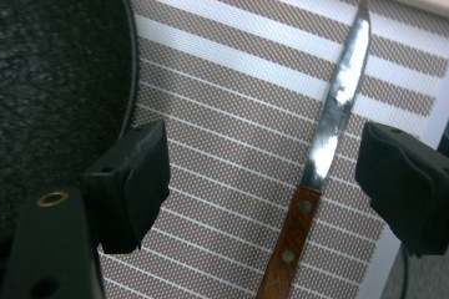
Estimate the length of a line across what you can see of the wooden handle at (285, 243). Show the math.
True size ≈ 1.4 cm
Opposite edges: (277, 241), (301, 249)
Size in the image = √((301 - 277)² + (249 - 241)²) = 25 px
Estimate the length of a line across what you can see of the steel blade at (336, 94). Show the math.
True size ≈ 1.4 cm
Opposite edges: (328, 92), (353, 100)
Size in the image = √((353 - 328)² + (100 - 92)²) = 26 px
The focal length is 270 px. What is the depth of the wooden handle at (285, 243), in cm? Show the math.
Depth = focal length · true size / size in the image = 270 · 1.4 / 25 = 15.1 cm
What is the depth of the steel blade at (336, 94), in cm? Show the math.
Depth = focal length · true size / size in the image = 270 · 1.4 / 26 = 14.5 cm
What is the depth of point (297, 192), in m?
0.147
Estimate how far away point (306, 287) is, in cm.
15.1
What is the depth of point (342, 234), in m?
0.150
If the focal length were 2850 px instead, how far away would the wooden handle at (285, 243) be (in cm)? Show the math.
Depth = focal length · true size / size in the image = 2850 · 1.4 / 25 = 159.6 cm
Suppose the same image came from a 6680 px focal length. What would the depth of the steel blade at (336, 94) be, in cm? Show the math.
Depth = focal length · true size / size in the image = 6680 · 1.4 / 26 = 359.7 cm
